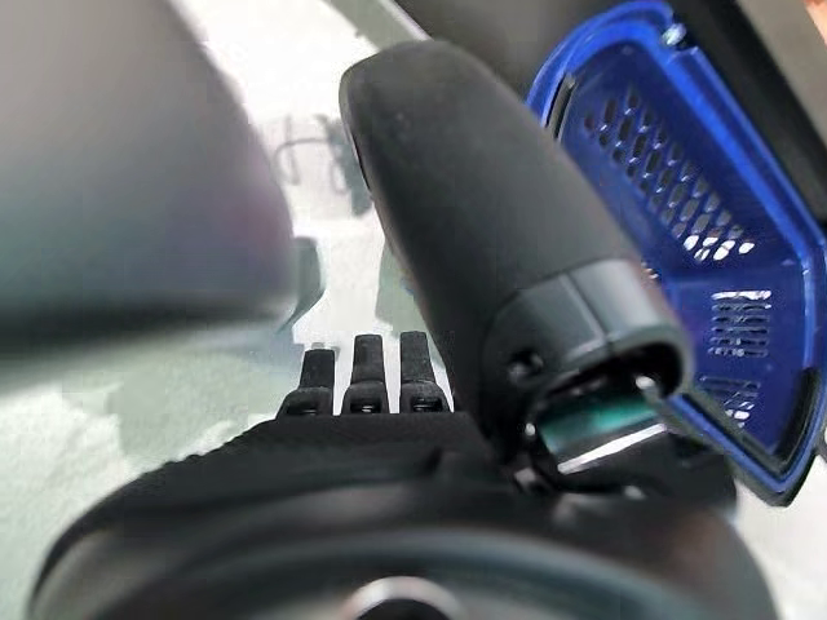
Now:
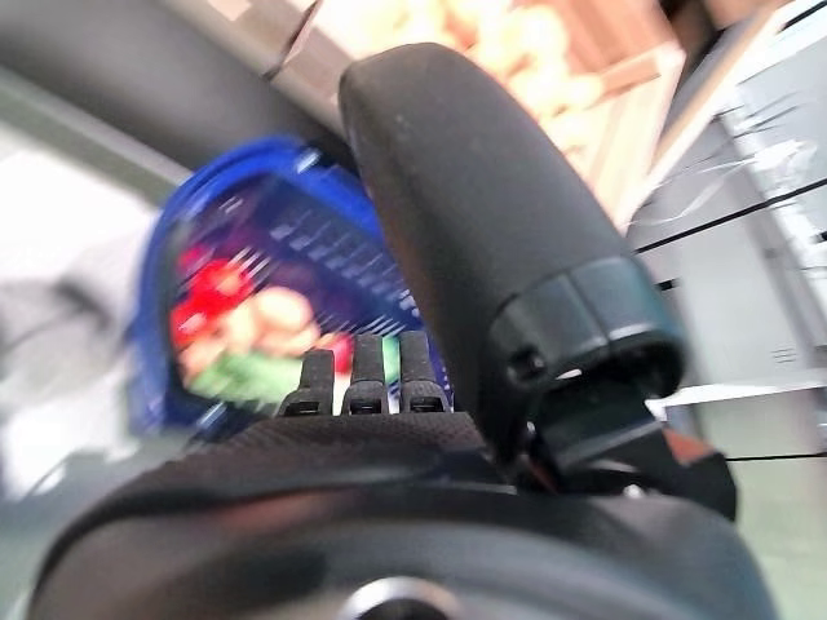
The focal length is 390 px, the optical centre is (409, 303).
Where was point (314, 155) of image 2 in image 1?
[678, 32]
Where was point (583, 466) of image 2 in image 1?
on the gripper
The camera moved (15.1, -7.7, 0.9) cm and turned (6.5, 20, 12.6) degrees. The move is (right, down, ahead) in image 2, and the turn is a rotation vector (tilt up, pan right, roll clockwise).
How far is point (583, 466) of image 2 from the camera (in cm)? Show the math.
Same point in image 1: it moves with the camera, so can't triangulate
Depth ≈ 5.5 cm
